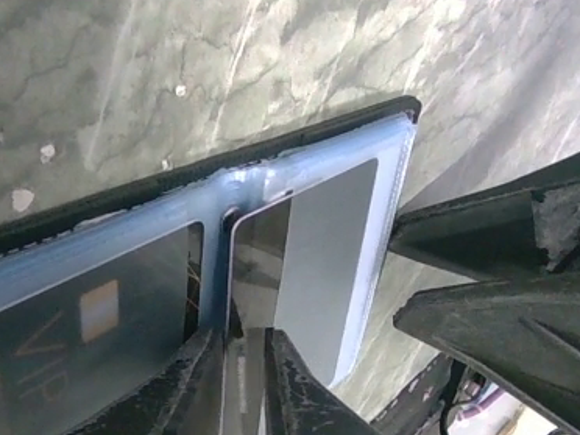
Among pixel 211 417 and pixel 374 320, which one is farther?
pixel 374 320

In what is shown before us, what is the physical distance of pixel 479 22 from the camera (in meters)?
0.207

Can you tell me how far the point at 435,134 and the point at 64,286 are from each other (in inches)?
5.93

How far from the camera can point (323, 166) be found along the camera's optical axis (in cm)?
15.1

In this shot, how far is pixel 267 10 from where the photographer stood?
0.127m

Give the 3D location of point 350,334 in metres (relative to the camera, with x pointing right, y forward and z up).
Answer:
(0.020, 0.207, -0.040)

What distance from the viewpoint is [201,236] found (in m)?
0.127

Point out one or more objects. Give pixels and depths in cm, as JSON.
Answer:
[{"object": "grey card", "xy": [314, 264], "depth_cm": 16.7}, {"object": "dark VIP card", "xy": [72, 351], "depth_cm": 11.0}]

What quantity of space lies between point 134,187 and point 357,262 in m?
0.091

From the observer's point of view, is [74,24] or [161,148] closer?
[74,24]

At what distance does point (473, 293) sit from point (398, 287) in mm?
81

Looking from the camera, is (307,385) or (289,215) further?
(289,215)

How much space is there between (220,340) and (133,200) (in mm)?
42

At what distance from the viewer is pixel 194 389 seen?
9.9cm

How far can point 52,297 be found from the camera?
4.03 inches

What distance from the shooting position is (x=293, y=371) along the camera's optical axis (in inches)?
4.26

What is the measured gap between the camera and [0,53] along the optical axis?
0.087m

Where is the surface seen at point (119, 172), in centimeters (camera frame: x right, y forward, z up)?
(-3.2, 11.3, 0.8)
